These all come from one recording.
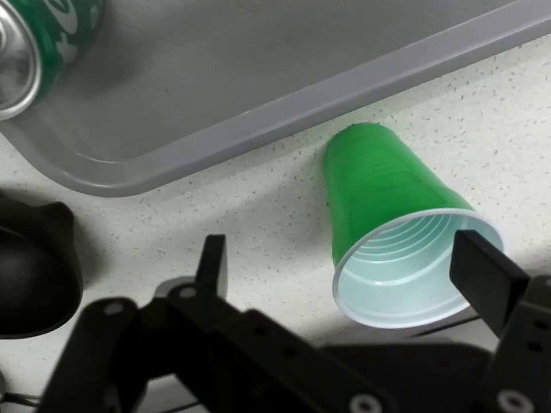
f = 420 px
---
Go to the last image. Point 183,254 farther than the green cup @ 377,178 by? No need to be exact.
13 centimeters more distance.

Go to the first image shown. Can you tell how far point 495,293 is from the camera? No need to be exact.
Maybe 13 centimeters.

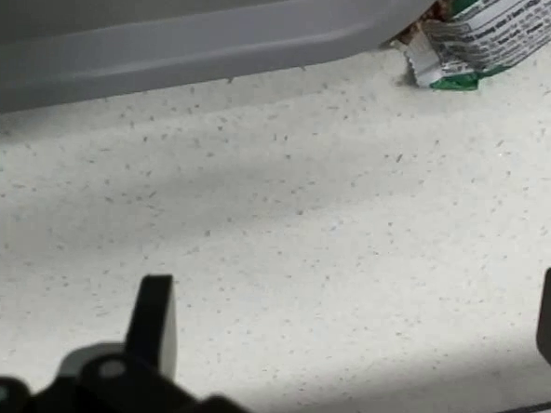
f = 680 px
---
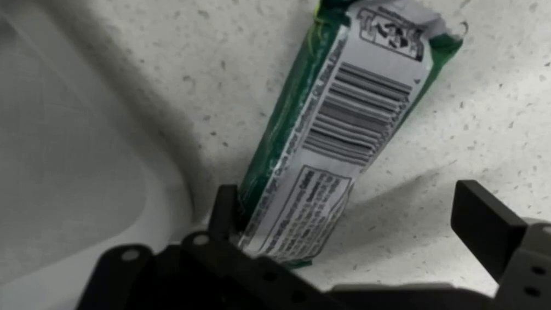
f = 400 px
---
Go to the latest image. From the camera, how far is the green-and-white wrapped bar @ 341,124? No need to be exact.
Close to 13 centimeters.

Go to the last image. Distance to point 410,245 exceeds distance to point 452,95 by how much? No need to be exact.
by 5 centimeters

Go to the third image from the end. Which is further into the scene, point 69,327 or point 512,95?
My answer is point 69,327.

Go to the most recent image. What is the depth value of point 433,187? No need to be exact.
Roughly 18 centimeters.

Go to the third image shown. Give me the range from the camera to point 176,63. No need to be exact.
I'd estimate 14 centimeters.

